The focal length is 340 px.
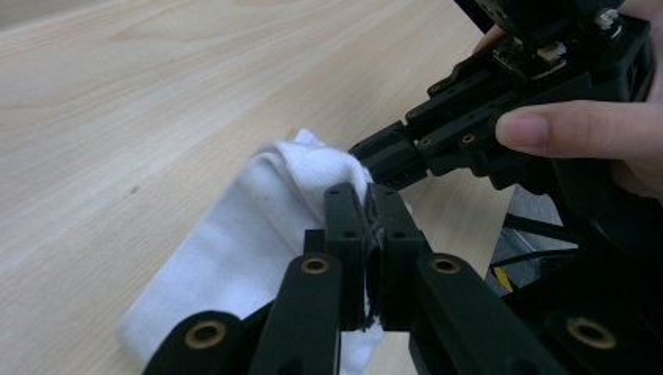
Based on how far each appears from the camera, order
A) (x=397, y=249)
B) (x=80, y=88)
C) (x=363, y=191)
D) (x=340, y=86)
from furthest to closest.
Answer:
(x=340, y=86) > (x=80, y=88) > (x=363, y=191) > (x=397, y=249)

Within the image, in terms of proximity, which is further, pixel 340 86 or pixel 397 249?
pixel 340 86

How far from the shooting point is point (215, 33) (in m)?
0.21

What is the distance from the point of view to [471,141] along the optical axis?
0.15 m

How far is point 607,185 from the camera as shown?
6.66 inches

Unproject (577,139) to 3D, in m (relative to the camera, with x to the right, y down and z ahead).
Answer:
(0.093, -0.018, 0.127)

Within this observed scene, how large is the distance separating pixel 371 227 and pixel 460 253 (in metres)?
0.17

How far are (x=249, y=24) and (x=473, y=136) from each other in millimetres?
164

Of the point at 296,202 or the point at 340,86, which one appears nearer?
the point at 296,202

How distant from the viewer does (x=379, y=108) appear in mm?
260

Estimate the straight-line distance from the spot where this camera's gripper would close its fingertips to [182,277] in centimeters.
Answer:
8.3

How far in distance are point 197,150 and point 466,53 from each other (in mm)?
318

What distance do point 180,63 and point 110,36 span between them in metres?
0.04

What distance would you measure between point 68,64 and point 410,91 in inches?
9.20

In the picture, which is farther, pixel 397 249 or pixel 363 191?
pixel 363 191

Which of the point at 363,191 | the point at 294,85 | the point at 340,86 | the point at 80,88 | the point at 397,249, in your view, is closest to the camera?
the point at 397,249

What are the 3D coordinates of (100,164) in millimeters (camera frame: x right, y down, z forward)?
(-102, -10, 149)

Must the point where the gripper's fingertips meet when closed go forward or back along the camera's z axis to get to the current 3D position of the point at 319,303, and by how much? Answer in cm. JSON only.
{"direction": "back", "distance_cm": 5.4}

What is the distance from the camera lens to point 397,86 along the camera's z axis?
11.15 inches

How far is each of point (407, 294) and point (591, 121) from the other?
0.341ft

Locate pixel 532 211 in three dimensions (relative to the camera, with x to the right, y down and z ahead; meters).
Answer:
(0.851, 0.102, 1.430)

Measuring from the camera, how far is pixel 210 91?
19.2 cm

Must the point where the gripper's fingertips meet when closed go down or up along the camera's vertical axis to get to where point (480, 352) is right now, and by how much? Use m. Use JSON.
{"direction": "down", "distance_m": 0.016}

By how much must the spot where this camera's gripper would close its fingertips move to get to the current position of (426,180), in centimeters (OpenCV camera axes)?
(6.1, -1.3, 14.0)

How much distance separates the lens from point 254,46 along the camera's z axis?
0.22 meters

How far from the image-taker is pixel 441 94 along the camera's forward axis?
18.4 cm

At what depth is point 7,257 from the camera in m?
0.12
